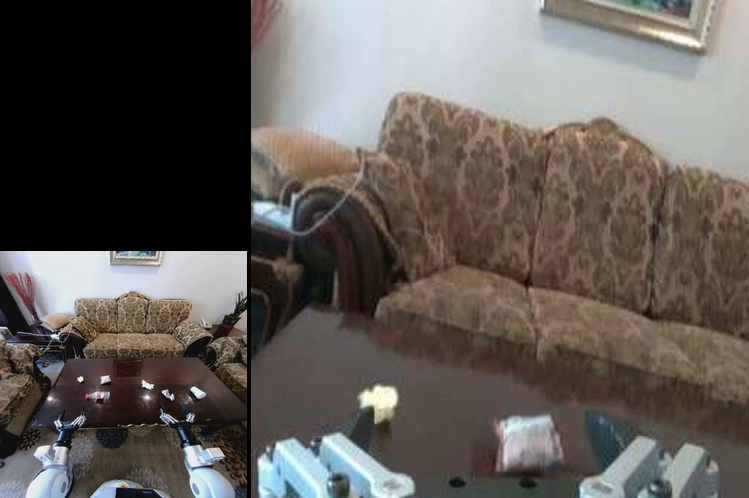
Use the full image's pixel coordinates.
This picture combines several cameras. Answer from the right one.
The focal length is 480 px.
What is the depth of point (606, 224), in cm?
210.3
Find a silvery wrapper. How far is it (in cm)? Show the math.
Location: (526, 444)
Edges: (498, 445), (561, 442)
Apparent span = sqrt((561 - 498)^2 + (445 - 442)^2) = 63 px
True span ≈ 9.8 cm
Distance from the camera = focal length * true span / apparent span = 480 * 9.8 / 63 = 74.7 cm
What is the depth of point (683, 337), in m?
1.870
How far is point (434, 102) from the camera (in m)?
2.144
